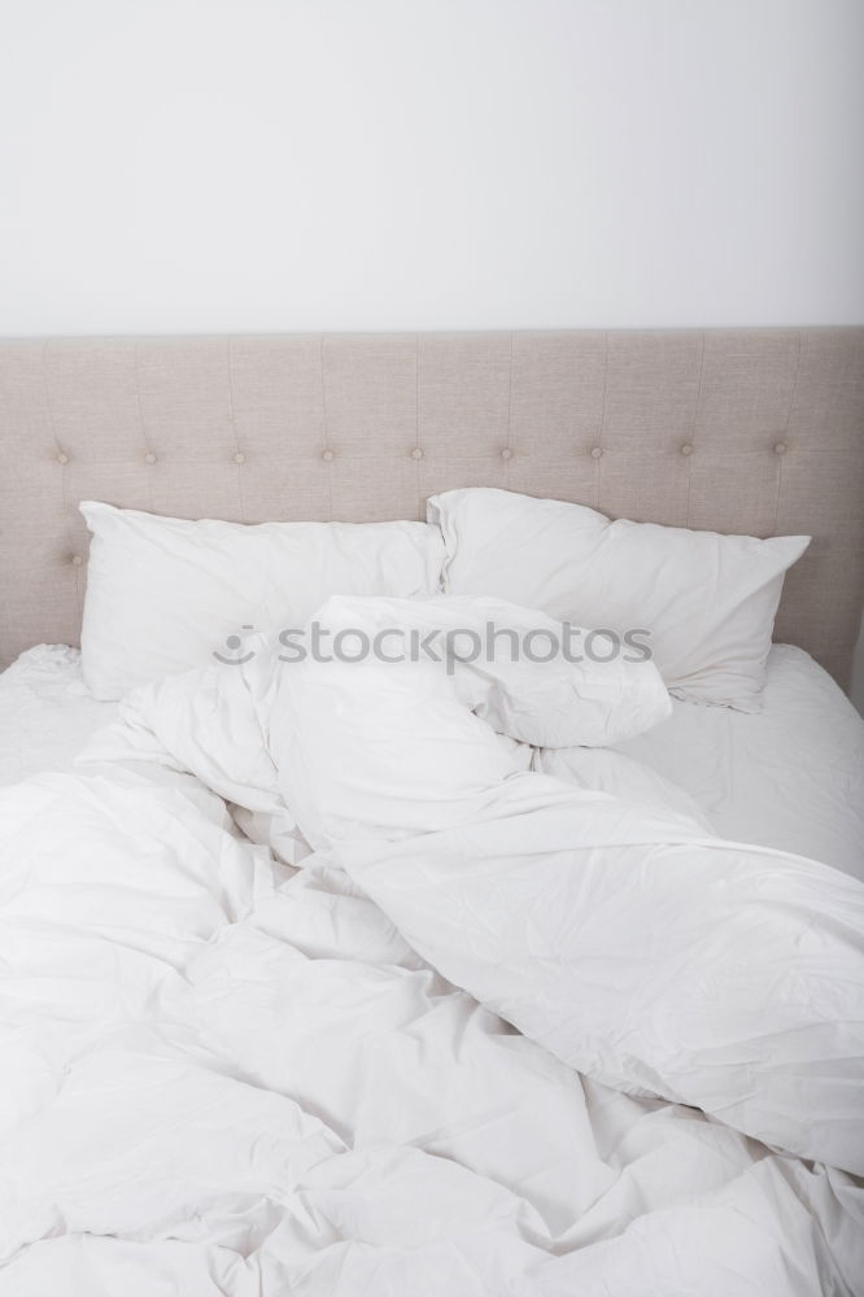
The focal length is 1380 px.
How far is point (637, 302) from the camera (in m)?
2.50
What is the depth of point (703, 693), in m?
2.42
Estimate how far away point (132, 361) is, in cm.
248.0
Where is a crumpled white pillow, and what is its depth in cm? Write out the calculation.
Location: (627, 583)
Edge pixels: (427, 515), (772, 629)
Size in pixels = √((772 - 427)² + (629 - 515)²) = 363 px
True size ≈ 64.0 cm
Depth = focal length × true size / size in pixels = 1380 × 64.0 / 363 = 243.3 cm
